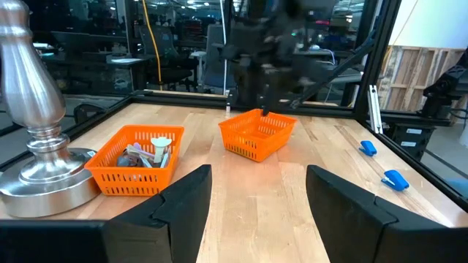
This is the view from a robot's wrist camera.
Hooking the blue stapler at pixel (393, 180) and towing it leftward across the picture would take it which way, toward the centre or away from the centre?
toward the centre
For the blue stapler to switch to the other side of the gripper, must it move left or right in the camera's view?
left
